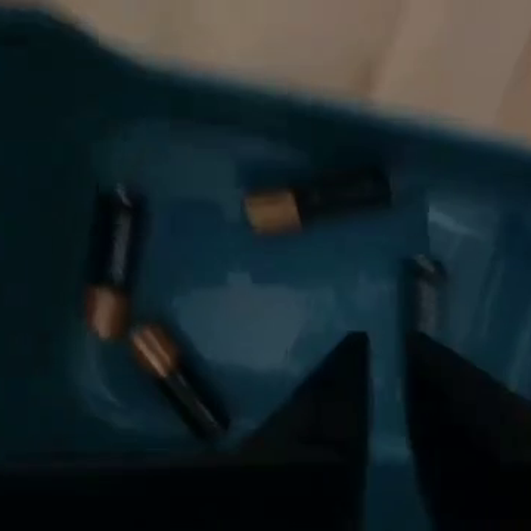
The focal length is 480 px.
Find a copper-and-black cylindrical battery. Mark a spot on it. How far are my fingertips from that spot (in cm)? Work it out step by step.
Where the fingertips would meet: pixel (382, 353), depth ≈ 11.0 cm
Copper-and-black cylindrical battery: pixel (117, 221), depth ≈ 16.6 cm
Forward = object depth - fingertip depth = 16.6 - 11.0 = 5.6 cm
Right of the fingertips ≈ -8.7 cm
Down from the fingertips ≈ -3.6 cm
Straight-line distance = √(forward² + right² + down²) = √(5.6² + (-8.7)² + (-3.6)²) = 11.0 cm
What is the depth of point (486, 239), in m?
0.184
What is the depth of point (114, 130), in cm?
15.8
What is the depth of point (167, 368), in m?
0.174
